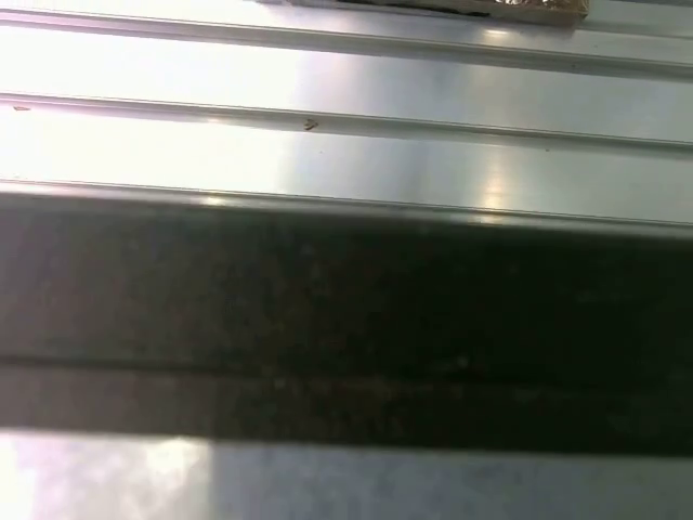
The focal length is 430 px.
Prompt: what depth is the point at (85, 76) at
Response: Around 19.4 centimeters.

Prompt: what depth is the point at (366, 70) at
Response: Around 20.3 centimeters.

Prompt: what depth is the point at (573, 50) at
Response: Around 20.7 centimeters.

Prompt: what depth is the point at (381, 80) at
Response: Around 20.3 centimeters.

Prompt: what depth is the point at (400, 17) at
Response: Around 20.5 centimeters.

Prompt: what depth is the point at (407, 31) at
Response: Around 20.5 centimeters.

